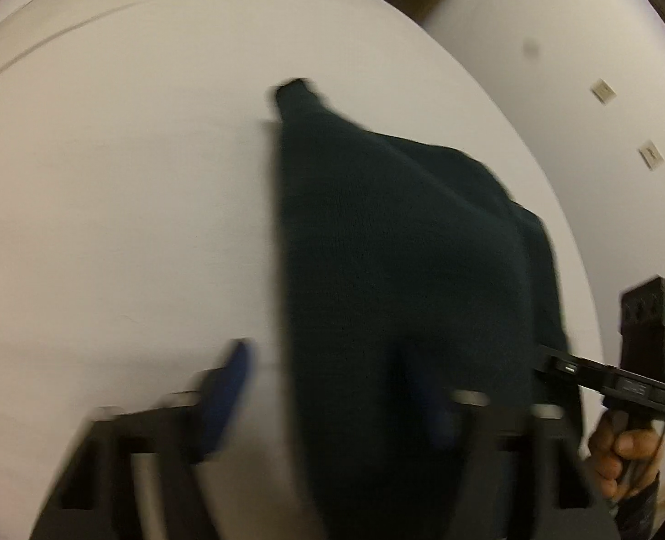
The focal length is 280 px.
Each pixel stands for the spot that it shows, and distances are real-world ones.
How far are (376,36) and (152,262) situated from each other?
0.557 metres

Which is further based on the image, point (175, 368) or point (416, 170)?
point (416, 170)

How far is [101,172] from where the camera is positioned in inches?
4.91

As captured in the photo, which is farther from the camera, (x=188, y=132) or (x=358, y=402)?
(x=188, y=132)

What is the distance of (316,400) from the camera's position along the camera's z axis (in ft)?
0.390

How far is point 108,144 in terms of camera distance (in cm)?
13.3

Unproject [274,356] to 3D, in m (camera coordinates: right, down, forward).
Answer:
(-0.028, 0.043, 0.133)

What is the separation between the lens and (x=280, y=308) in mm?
143

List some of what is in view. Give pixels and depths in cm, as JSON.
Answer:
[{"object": "white bed sheet", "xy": [104, 205], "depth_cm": 12.0}, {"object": "dark green knit garment", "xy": [392, 260], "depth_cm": 14.1}]

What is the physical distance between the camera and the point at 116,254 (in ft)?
0.376

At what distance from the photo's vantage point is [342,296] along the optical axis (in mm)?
133

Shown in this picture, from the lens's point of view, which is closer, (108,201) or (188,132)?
(108,201)

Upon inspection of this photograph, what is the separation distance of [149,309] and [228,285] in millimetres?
43

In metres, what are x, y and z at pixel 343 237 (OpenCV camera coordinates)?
(0.006, -0.016, 0.142)

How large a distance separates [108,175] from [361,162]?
0.518 ft

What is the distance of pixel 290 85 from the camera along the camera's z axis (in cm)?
19.0

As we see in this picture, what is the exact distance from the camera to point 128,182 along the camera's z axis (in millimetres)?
131

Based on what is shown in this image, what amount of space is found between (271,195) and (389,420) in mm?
142
